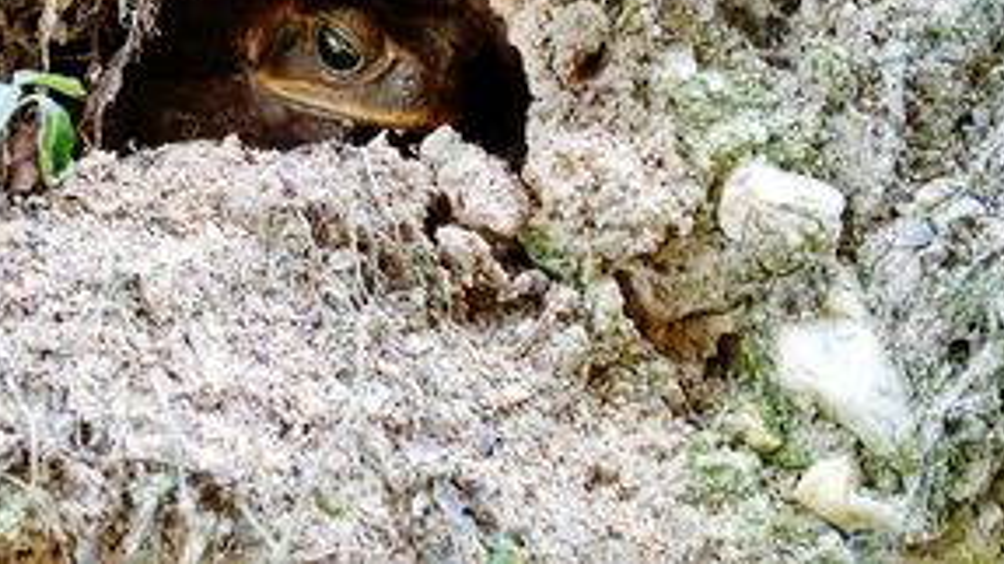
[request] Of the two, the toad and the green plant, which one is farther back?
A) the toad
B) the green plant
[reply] A
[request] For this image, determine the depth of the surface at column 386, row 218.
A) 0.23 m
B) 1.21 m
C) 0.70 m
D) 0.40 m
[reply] C
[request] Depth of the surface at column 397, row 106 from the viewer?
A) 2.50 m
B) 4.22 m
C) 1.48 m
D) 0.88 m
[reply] D
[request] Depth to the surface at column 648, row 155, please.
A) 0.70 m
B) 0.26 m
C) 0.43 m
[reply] A
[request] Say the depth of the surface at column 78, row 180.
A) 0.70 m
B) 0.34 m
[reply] A
